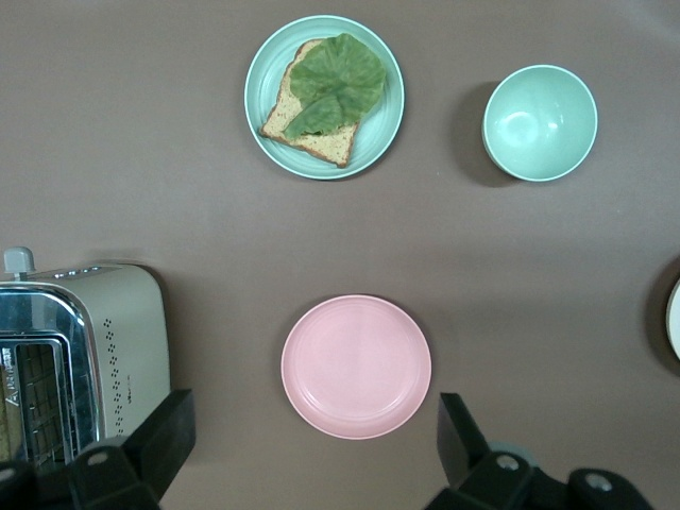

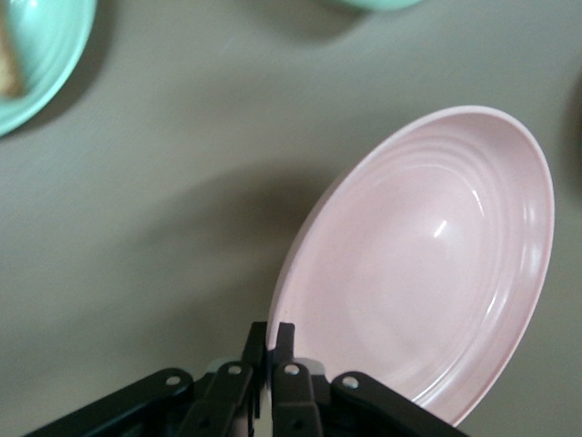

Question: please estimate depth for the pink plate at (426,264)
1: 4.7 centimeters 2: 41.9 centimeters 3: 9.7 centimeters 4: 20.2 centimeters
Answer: 4

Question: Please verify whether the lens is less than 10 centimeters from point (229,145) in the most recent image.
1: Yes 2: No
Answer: 2

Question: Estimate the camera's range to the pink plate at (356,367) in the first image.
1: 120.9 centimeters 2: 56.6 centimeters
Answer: 2

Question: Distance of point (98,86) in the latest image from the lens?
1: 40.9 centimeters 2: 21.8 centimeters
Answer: 2

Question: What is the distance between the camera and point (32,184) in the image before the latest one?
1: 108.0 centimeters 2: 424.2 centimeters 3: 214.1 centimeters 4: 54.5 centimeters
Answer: 4

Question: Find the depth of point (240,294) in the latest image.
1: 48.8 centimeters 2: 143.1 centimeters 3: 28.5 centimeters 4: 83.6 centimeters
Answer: 3

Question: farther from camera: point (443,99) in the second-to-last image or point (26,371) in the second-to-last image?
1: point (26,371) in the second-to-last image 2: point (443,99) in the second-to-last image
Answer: 2

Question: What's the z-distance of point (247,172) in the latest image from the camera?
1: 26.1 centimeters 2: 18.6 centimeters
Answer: 1

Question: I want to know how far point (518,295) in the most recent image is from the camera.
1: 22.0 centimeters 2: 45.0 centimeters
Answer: 1

